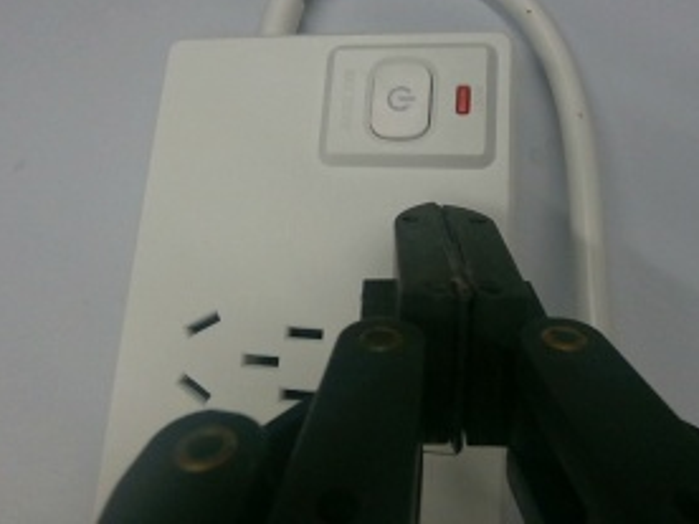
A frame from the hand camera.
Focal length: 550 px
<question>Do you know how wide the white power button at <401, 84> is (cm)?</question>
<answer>1.3cm</answer>
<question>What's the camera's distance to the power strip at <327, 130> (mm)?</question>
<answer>124mm</answer>
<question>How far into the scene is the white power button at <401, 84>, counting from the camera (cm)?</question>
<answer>12.4cm</answer>
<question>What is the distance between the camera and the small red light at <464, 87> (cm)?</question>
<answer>12.2cm</answer>
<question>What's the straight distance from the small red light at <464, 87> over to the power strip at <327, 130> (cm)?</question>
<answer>3.2cm</answer>
